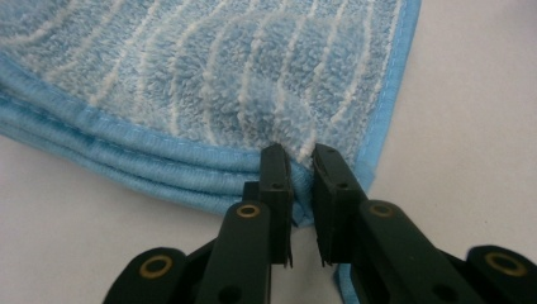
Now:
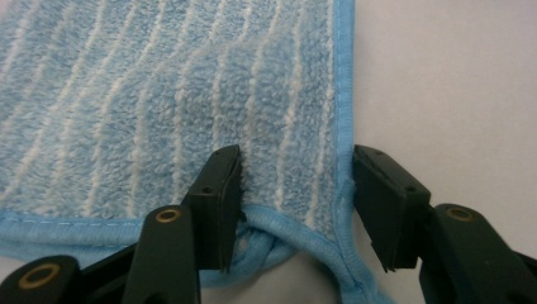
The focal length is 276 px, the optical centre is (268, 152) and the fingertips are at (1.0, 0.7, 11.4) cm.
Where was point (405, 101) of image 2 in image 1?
[441, 107]
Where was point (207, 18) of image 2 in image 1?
out of view
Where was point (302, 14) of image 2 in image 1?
[370, 13]
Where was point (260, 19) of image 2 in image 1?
[328, 4]
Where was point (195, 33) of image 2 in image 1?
[267, 2]
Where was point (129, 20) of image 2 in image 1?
out of view
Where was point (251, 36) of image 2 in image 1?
[319, 17]
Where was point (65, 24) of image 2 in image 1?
out of view
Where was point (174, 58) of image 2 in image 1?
[248, 16]
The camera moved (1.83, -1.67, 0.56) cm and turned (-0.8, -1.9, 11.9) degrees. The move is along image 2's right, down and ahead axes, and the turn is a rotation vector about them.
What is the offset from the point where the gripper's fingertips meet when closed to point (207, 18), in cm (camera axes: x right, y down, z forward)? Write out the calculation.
In image 1: out of view, so can't triangulate
Estimated depth ≈ 12.2 cm
Right of the camera = (x - centre x) · depth / focal length = (207 - 268) · 12.2 / 276 = -2.7 cm
Down from the camera = (y - centre y) · depth / focal length = (18 - 152) · 12.2 / 276 = -5.9 cm
Offset = (right, down, depth) - fingertips = (-2.7, -5.9, 12.2) - (1.0, 0.7, 11.4) = (-3.7, -6.6, 0.8) cm
Would the fingertips close on that exact spot? no
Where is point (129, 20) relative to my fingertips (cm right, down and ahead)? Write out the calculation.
In image 1: out of view, so can't triangulate
Estimated depth ≈ 12.7 cm
Right of the camera = (x - centre x) · depth / focal length = (129 - 268) · 12.7 / 276 = -6.4 cm
Down from the camera = (y - centre y) · depth / focal length = (20 - 152) · 12.7 / 276 = -6.1 cm
Offset = (right, down, depth) - fingertips = (-6.4, -6.1, 12.7) - (1.0, 0.7, 11.4) = (-7.4, -6.8, 1.3) cm
Would the fingertips close on that exact spot? no
